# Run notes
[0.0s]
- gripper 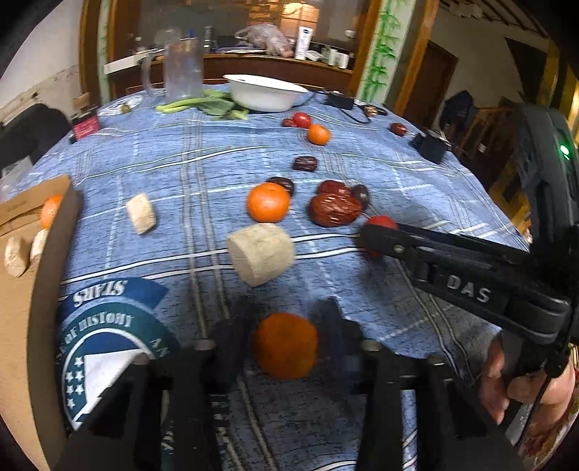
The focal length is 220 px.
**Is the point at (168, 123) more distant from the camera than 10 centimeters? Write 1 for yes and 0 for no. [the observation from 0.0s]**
1

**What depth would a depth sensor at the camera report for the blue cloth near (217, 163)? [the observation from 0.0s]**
21 centimeters

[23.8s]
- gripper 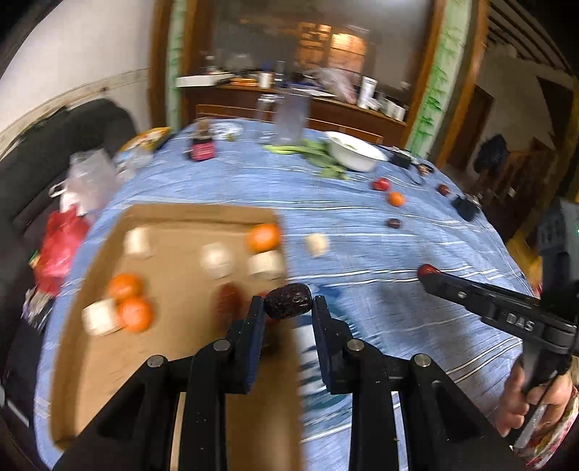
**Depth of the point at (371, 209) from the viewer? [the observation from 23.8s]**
37 centimeters

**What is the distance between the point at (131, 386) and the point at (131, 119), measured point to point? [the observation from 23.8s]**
141 centimeters

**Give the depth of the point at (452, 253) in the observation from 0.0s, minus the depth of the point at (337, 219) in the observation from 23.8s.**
-26 centimeters

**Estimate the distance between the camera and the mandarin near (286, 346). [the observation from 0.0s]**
10 centimeters

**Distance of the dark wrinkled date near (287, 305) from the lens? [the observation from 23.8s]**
13 centimeters

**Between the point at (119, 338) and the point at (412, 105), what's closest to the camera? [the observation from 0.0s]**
the point at (119, 338)

